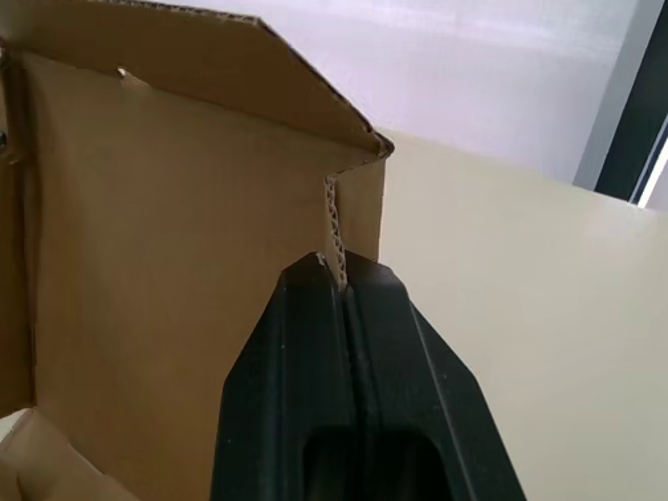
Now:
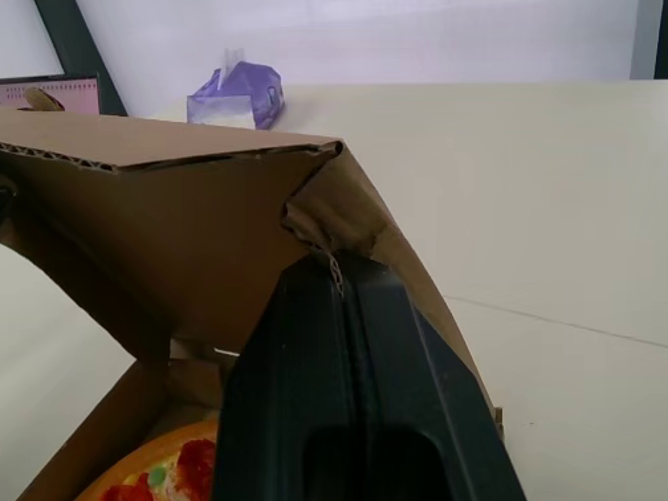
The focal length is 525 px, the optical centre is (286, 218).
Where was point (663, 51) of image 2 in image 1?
[611, 159]
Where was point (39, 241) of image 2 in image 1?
moved
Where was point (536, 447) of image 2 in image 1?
out of view
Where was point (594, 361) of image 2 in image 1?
out of view
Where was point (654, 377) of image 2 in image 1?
out of view
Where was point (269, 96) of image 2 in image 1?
hidden
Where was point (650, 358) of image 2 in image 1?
out of view
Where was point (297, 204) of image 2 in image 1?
on the gripper
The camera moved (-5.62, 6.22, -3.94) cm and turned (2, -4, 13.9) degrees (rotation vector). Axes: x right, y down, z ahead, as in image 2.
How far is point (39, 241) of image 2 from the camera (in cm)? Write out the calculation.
Same point in image 1: it moved, so can't triangulate
Depth ≈ 21.9 cm
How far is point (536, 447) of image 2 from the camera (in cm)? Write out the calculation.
Same point in image 1: out of view, so can't triangulate
Depth ≈ 24.1 cm
